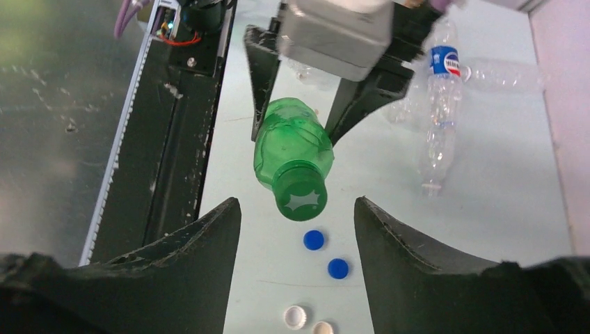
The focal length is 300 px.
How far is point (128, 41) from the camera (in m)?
0.477
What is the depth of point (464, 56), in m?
0.654
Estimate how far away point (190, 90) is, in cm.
48.1
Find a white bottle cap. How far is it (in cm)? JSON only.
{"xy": [293, 316], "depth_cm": 42.7}
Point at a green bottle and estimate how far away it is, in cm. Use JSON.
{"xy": [293, 153], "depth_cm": 19.0}
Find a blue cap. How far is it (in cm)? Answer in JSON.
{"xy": [314, 236], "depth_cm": 45.9}
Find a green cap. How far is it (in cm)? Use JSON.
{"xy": [300, 191], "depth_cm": 16.6}
